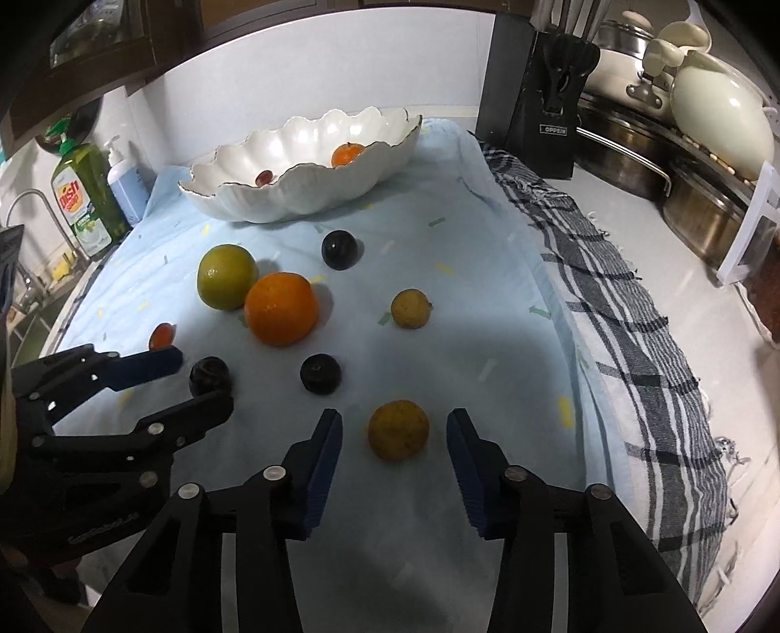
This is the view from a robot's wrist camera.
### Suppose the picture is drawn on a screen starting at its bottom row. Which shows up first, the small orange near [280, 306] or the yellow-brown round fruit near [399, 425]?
The yellow-brown round fruit.

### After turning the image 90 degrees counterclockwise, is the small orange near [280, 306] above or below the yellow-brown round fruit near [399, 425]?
Below.

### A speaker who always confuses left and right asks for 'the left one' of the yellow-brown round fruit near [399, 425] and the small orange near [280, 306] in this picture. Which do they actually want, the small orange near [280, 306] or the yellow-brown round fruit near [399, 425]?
The yellow-brown round fruit.

